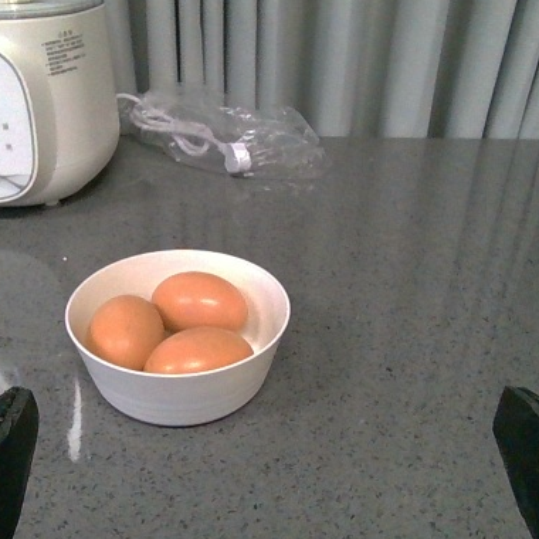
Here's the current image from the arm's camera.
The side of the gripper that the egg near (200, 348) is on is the left.
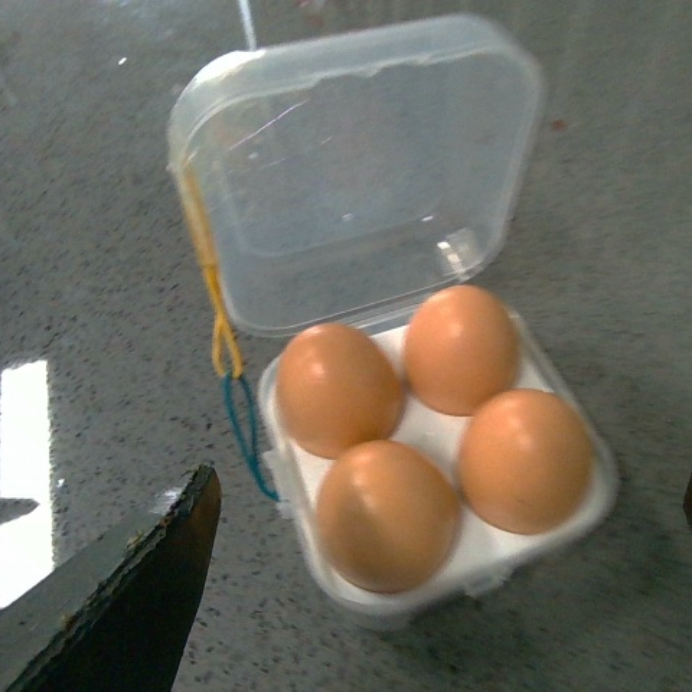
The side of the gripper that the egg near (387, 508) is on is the left.
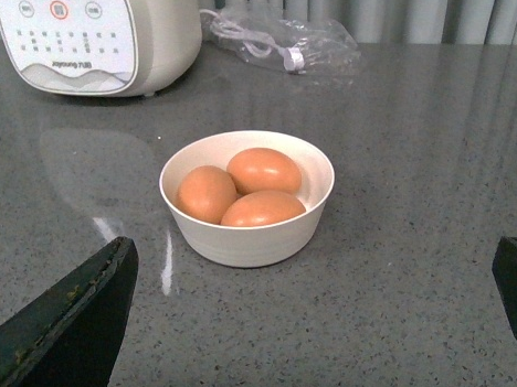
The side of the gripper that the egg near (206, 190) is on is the left.
